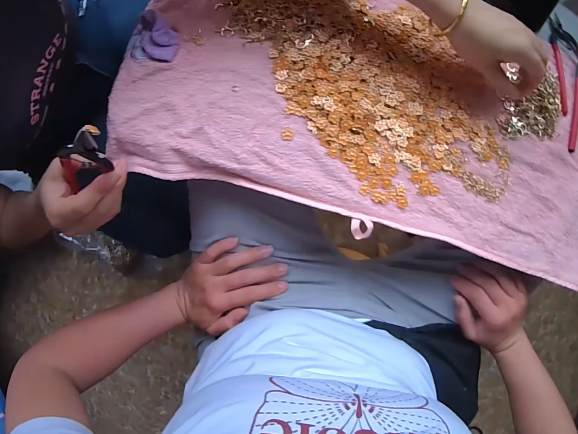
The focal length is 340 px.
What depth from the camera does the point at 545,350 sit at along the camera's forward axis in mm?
795

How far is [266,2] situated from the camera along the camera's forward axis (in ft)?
0.927

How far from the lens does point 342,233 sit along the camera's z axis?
0.813m

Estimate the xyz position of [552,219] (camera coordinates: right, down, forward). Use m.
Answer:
(0.298, 0.004, 0.295)

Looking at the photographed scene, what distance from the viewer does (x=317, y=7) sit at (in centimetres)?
27.5

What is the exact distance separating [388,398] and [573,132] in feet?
1.169

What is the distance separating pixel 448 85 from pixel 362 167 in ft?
0.420

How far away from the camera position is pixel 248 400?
204 millimetres

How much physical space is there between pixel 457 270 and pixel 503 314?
82 mm

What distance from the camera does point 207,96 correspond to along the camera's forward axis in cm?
30.4

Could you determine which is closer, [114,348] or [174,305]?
[114,348]

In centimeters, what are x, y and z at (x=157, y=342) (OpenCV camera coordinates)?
(-37.4, 35.9, 86.6)

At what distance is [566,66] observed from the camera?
283 millimetres

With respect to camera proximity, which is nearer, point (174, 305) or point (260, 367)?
point (260, 367)

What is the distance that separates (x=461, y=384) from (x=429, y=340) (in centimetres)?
7.2

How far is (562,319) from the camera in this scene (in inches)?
31.27

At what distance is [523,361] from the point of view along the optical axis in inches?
12.30

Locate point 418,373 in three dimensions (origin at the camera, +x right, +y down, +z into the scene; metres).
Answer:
(0.130, 0.158, 0.297)

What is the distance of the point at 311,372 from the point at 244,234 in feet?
0.569

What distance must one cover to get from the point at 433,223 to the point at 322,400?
19.0cm

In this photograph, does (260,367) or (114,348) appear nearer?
(260,367)
